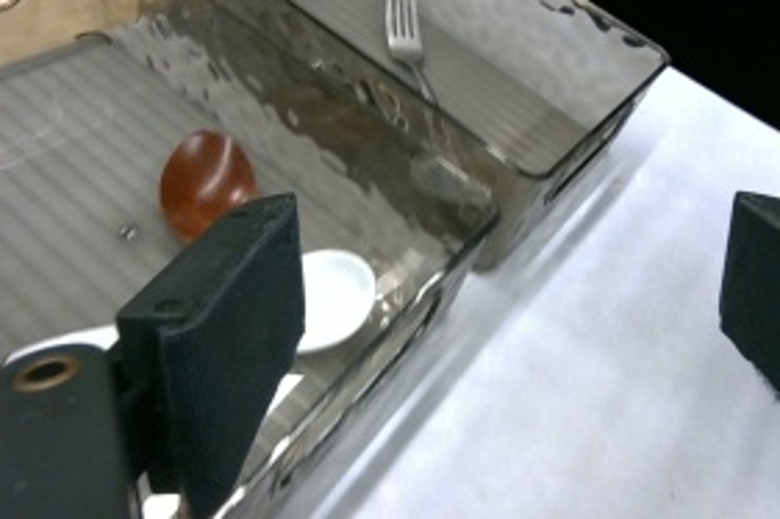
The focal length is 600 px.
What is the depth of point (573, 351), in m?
0.289
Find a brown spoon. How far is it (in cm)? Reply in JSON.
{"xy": [206, 184], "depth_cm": 26.7}
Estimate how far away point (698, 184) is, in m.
0.399
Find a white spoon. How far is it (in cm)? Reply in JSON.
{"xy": [331, 298], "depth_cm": 25.0}
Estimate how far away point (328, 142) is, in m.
0.280
